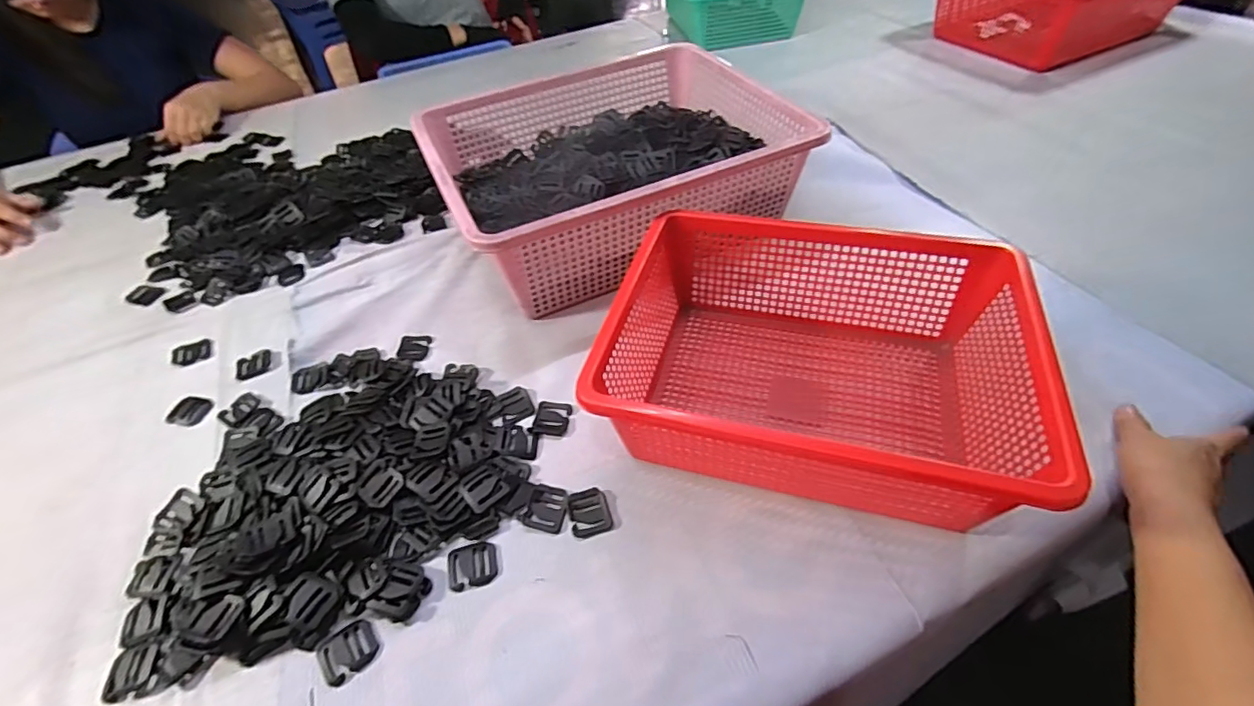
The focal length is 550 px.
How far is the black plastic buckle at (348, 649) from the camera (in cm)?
36.0
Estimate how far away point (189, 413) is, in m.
0.514
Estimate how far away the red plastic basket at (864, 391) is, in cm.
44.1
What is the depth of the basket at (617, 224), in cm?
64.6
